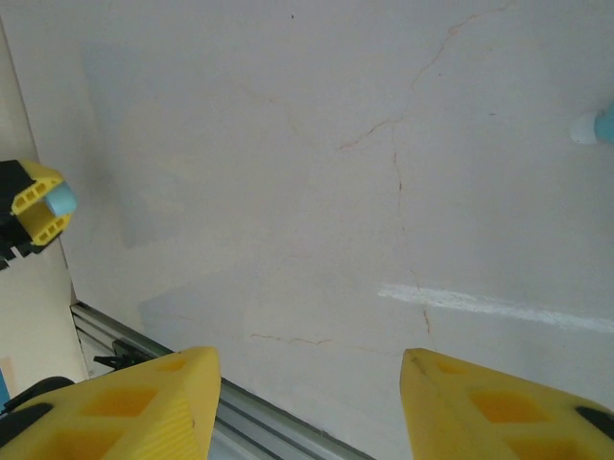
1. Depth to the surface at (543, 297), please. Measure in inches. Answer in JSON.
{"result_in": 6.5}
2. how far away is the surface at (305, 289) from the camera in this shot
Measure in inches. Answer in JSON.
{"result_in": 10.6}
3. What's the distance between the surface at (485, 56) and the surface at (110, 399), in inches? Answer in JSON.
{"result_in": 7.1}
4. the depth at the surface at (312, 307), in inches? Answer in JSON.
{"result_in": 10.6}
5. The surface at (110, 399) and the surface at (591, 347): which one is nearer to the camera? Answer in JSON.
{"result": "surface at (110, 399)"}
